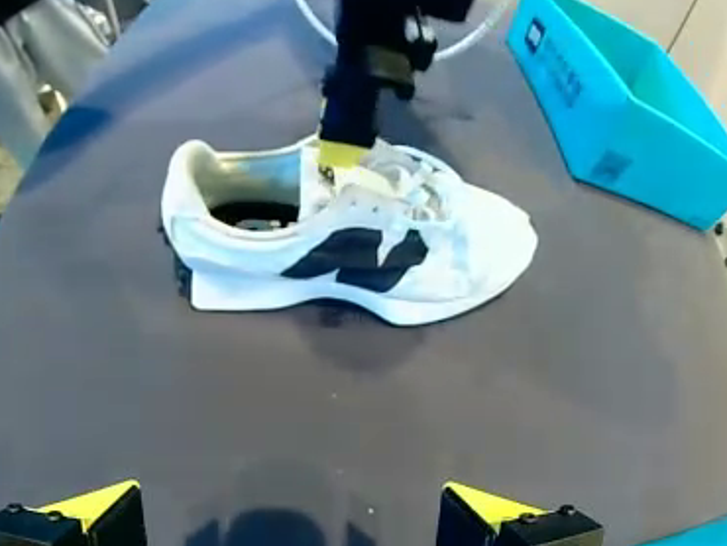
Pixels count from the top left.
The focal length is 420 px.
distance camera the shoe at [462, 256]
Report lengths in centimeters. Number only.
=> 29.9
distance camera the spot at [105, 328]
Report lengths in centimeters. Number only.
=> 27.8
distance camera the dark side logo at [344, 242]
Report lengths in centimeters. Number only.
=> 26.0
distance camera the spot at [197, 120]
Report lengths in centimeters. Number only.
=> 41.2
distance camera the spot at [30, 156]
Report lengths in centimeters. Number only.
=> 84.3
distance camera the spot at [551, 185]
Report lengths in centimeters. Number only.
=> 44.6
